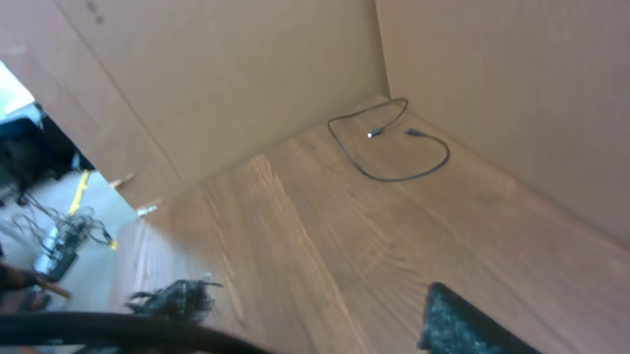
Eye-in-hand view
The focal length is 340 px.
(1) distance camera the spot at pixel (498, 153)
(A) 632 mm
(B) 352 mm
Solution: A
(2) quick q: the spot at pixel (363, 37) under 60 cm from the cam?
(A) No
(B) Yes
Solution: A
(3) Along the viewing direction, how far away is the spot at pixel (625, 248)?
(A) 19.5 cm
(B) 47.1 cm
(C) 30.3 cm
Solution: B
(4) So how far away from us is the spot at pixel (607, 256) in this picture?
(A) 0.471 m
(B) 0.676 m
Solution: A
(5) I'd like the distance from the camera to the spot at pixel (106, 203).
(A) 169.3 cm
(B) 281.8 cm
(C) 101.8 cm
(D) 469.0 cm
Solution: B
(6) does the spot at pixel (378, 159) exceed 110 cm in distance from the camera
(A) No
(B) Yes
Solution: A
